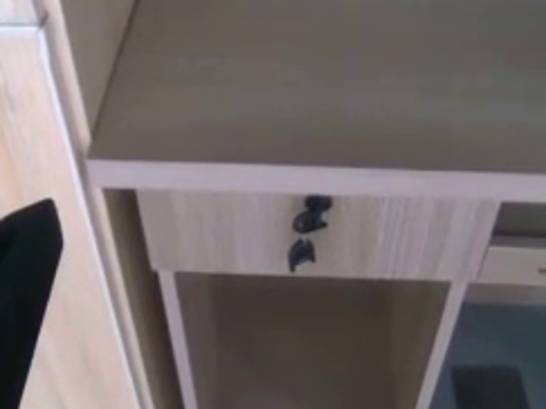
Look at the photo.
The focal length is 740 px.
> In this photo, does the surface at <95, 70> lie less than 0.9m from the point the shot was taken from?
yes
> Which one is closer up, the surface at <394, 349> or the surface at <376, 46>?
the surface at <376, 46>
> Camera-to-surface at <70, 1> range?
0.497m
> Estimate how far from the lens the surface at <286, 144> is.
0.558m
> How far would I have to move to get from the surface at <385, 61> to the surface at <286, 144> in a straight line?
0.135m
> Find the depth of the surface at <385, 61>.
0.631m
